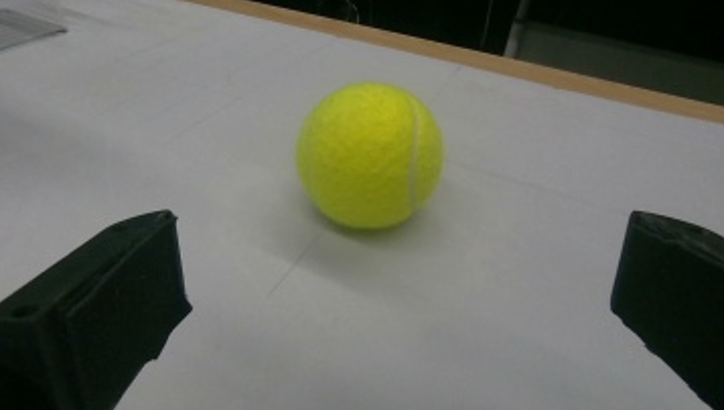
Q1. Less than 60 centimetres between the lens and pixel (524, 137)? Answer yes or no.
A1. Yes

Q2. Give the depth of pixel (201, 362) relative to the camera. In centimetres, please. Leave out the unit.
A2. 15.7

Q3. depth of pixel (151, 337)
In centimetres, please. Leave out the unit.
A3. 7.6

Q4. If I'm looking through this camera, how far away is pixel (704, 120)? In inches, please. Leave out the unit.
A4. 14.4

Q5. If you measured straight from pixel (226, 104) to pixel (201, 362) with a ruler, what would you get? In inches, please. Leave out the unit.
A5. 7.7

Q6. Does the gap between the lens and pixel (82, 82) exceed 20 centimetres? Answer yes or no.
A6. Yes

